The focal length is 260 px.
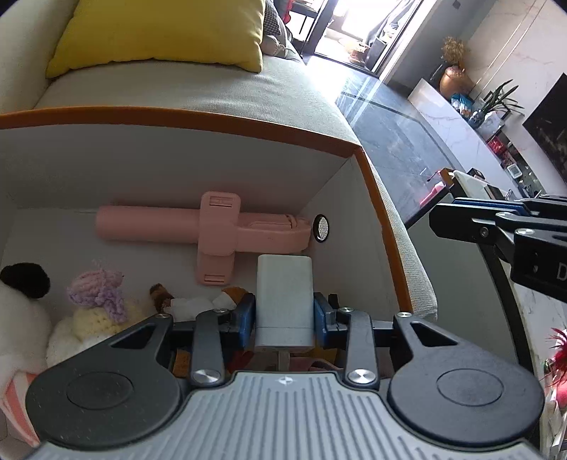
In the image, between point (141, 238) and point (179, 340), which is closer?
point (179, 340)

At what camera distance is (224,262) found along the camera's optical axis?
210mm

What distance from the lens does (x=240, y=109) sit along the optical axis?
35.3cm

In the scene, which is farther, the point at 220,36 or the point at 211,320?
the point at 220,36

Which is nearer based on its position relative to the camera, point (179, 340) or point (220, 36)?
point (179, 340)

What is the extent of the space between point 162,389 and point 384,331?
7.8cm

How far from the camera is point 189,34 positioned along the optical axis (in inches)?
13.92

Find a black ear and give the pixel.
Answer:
(27, 280)

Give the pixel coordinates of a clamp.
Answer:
[213,234]

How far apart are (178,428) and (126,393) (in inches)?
0.67

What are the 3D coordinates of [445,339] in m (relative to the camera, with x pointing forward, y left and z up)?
(0.072, -0.055, -0.034)

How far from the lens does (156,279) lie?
187 mm

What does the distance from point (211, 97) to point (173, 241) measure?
0.879 ft

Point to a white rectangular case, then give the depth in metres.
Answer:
[284, 301], 0.125 metres

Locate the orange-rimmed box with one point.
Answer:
[198, 119]

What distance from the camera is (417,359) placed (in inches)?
2.48

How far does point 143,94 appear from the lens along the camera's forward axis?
315mm

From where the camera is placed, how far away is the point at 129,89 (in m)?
0.31

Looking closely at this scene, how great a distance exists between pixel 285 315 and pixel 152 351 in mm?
68

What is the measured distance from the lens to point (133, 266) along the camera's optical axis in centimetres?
18.2

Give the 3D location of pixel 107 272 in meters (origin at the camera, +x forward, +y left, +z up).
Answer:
(0.169, 0.137, -0.025)
